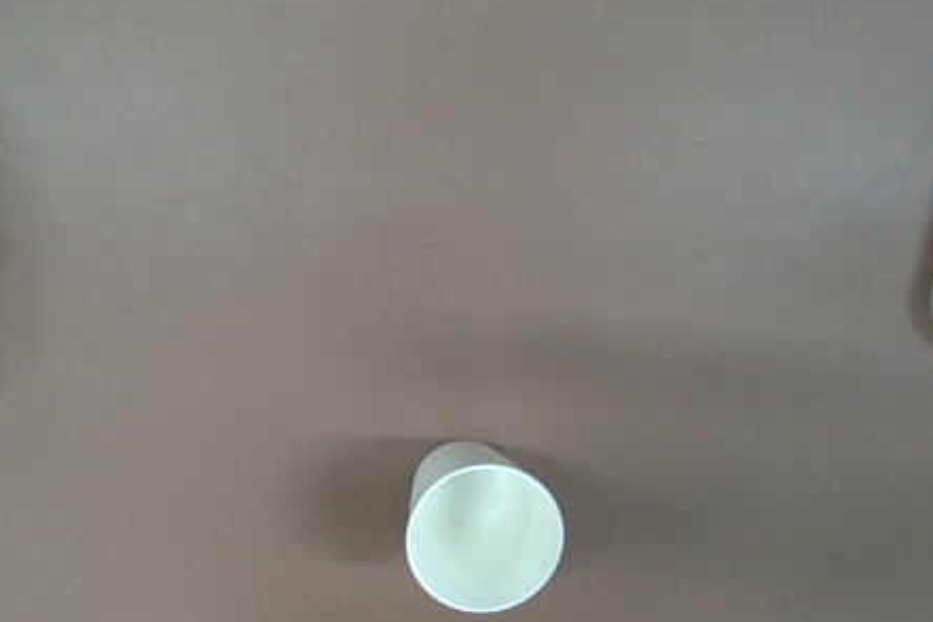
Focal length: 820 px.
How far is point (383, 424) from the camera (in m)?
0.47
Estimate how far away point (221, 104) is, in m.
0.43
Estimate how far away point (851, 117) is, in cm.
44.0
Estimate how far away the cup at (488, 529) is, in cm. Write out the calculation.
Real size ≈ 7.9 cm
Edges: (410, 519), (563, 539)
Size in pixels = √((563 − 410)² + (539 − 519)²) = 154 px
Depth = focal length × real size ÷ size in pixels = 820 × 7.9 ÷ 154 = 42.1 cm
